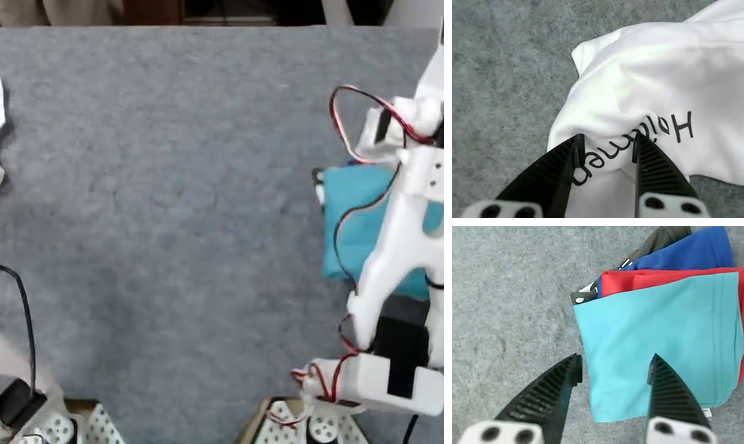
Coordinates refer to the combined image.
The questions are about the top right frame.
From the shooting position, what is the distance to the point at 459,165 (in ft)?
0.46

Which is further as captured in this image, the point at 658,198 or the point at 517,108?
the point at 517,108

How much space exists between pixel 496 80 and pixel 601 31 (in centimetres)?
7.2

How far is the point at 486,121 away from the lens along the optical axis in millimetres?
134

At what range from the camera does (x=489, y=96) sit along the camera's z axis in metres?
0.13

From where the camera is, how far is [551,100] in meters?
0.13

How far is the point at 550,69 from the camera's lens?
129mm

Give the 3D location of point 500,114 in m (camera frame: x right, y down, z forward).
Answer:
(-0.058, 0.005, 0.133)

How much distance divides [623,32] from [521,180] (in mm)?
97

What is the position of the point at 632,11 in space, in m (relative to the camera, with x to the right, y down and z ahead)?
(0.025, -0.058, 0.126)

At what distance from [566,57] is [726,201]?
5.70 inches

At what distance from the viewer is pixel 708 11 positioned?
0.12 meters

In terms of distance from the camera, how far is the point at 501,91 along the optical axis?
0.430 feet

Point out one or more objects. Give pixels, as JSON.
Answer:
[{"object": "white shirt", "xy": [648, 77]}]

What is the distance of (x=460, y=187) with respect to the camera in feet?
0.46

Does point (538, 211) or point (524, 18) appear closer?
point (538, 211)

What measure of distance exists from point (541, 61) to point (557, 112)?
1.31 inches

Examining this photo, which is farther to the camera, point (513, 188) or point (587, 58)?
point (587, 58)
